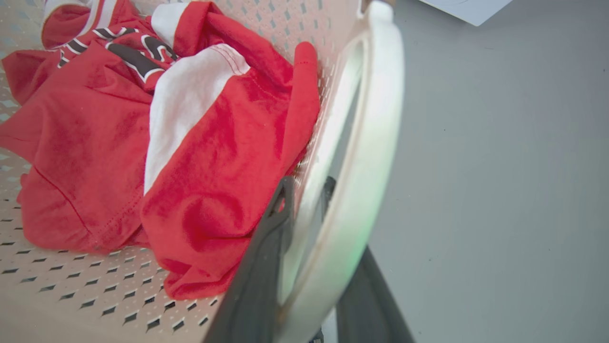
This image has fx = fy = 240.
Estimate the camera's range to the surface at (121, 43). In centimetres, please. Round it. Spell it out. -> Nineteen centimetres
how far the surface at (50, 154) from the surface at (121, 43)
In centimetres, please. Round it. Spell it out. -> Eleven centimetres
Estimate how far the surface at (235, 222) lies from the surface at (163, 15) in the physical scene. In centimetres, please. Round it. Spell it out. -> Twenty centimetres
How far apart, point to point, are the surface at (112, 163) and the surface at (190, 167)? In centimetres, please. Round it. Spell it out. -> Six centimetres
Guess how far the surface at (316, 35) is from the lens. In centimetres, please. Round it. Spell it out. -> Nineteen centimetres
Estimate the camera's range to the surface at (50, 154). In centimetres, please. Round it. Spell it out. -> Fifteen centimetres
Depth to the surface at (112, 163), please. In centimetres, please. Round it. Spell it out. -> Seventeen centimetres
